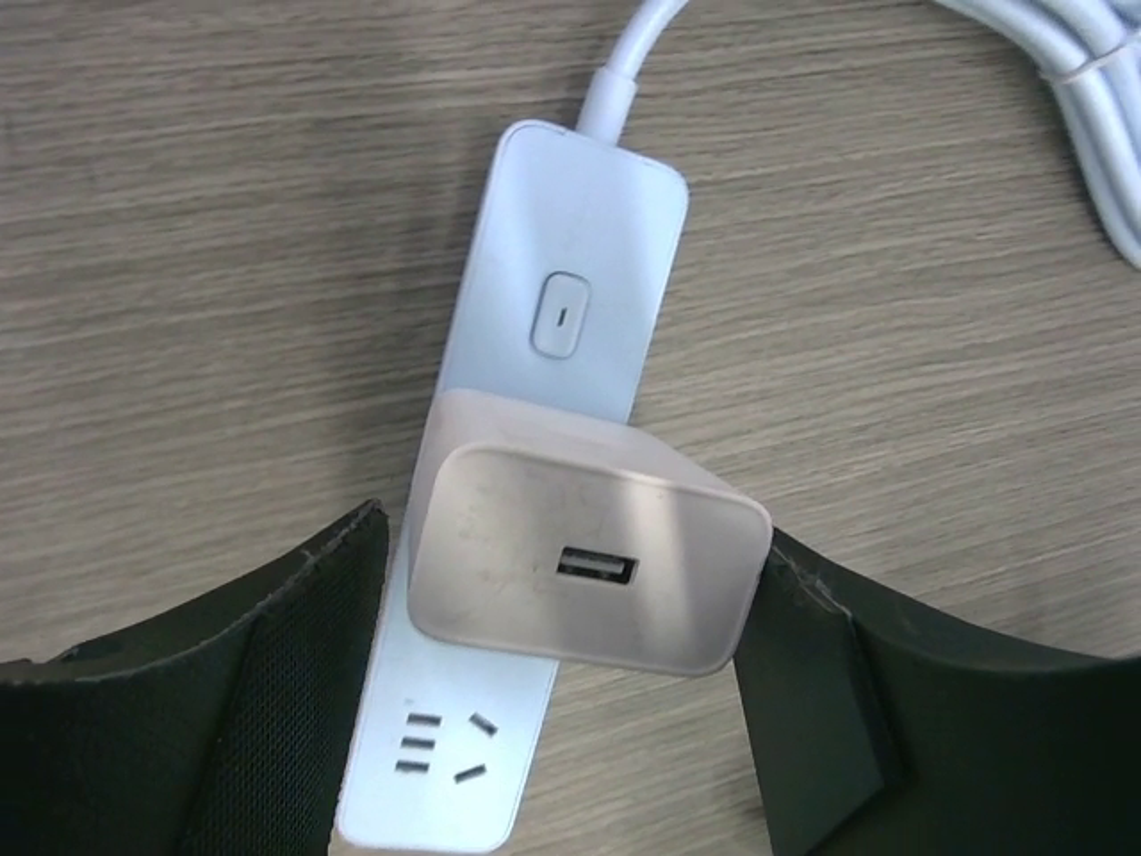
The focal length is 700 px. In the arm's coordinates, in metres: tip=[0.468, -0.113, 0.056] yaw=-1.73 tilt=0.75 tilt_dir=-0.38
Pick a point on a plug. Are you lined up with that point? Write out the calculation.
Plug: at (573, 539)
Where the gripper would land if lowered vertically: (556, 517)
Error right in the image ~ -0.006 m (as if seen from straight overhead; perspective puts the point's pixel right of the landing spot)
Error up in the image ~ 0.008 m (as if seen from straight overhead; perspective puts the point's pixel below the landing spot)
Image right, in the arm's axes = (cos(yaw), sin(yaw)) = (cos(-1.73), sin(-1.73)) = (-0.159, -0.987)
Image up, in the arm's axes = (-sin(yaw), cos(yaw)) = (0.987, -0.159)
Move = error right * image right + error up * image up = -0.006 * (-0.159, -0.987) + 0.008 * (0.987, -0.159) = (0.009, 0.005) m
New position = tip + move = (0.468, -0.113) + (0.009, 0.005) = (0.477, -0.108) m
Length of the move = sqrt(0.009**2 + 0.005**2) = 0.010 m
Lined up (within 0.02 m)? 0.010 < 0.02, so yes
